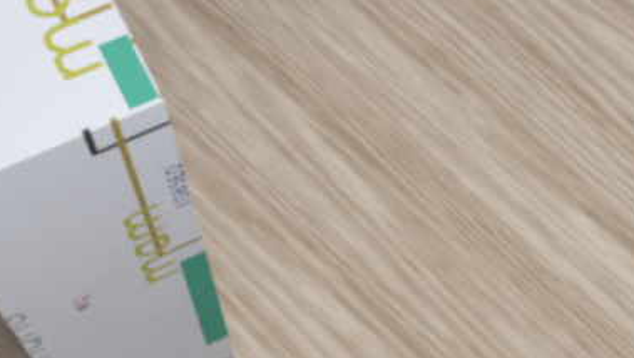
Is the surface at (213, 235) set back farther from the camera than the surface at (9, 253)? Answer yes or no.
yes
Please report the distance between the lens and the surface at (116, 174). Roughly is fine.
34 cm
Depth of the surface at (104, 51) from the viewer? Roughly is fine.
33 cm
depth from camera for the box at (19, 104)
Roughly is fine.
33 cm
So is the surface at (276, 96) further from the camera than 27 cm, would you say? Answer yes or no.
yes
Give the 3D distance separating the box at (19, 104) and the surface at (213, 235). Roughly is fine.
23 cm
Compute the depth of the surface at (176, 253) in camera coordinates. Roughly is fine.
40 cm
What's the depth of the surface at (131, 246) in this frame? Roughly is fine.
38 cm
